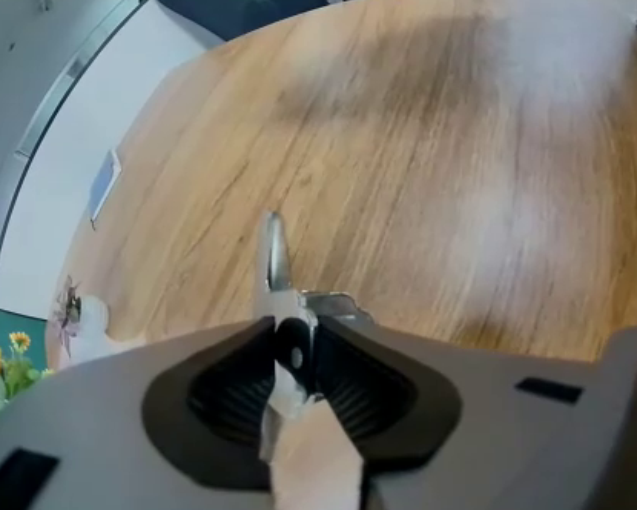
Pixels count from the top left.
Relative to pixel (419,125), how far back does pixel (227,6) sit? A rough figure will do. -> 31 centimetres
closest to cam between pixel (161,284) and pixel (184,125)? -> Pixel (161,284)
What is the distance between the camera and pixel (315,43)? A rough figure will do. -> 20 centimetres
